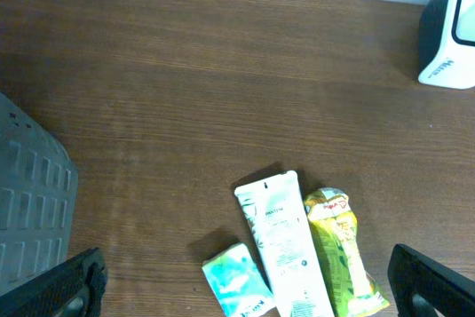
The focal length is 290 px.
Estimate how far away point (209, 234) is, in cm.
34.1
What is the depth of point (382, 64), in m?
0.42
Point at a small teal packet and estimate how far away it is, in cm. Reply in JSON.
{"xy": [241, 291], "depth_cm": 30.4}
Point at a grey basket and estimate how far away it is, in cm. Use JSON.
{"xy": [20, 170], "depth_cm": 21.4}
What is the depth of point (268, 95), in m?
0.39
